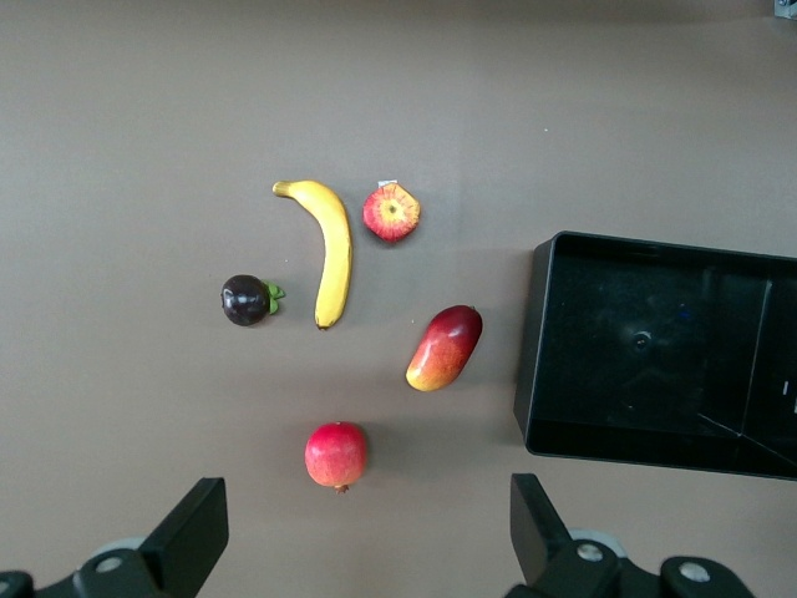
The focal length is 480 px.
fingertip-to-banana located at (331,248) lateral offset ... left 8 centimetres
lateral gap from the gripper to the box located at (538,349) ... right 16 centimetres
vertical end effector jog to the banana located at (331,248) in wrist frame ... up 9 centimetres
Tool tip up/down in camera frame to the apple located at (391,213) ... up
lens-to-apple located at (391,213) distance ... 56 centimetres
forward gap from fingertips along the gripper's axis to the box located at (538,349) ... 36 centimetres
gripper advance to level with the banana located at (331,248) ... 43 centimetres
